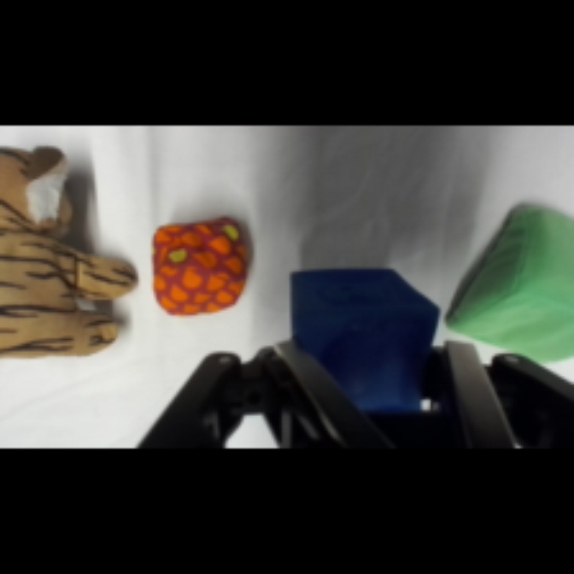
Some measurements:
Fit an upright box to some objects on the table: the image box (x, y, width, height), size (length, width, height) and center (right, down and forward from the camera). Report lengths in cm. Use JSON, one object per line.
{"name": "orange patterned bean bag", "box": [154, 218, 92, 97], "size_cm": [5.5, 5.5, 5.5], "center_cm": [-5.2, -1.4, 20.1]}

